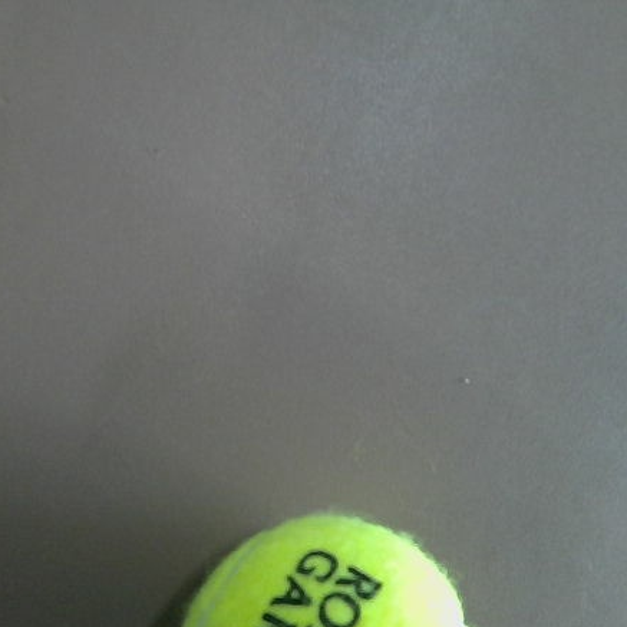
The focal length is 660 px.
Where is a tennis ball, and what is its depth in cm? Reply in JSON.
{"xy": [327, 594], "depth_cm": 13.1}
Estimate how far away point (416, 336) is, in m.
0.189
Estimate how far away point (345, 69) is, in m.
0.187
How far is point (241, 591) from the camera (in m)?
0.136
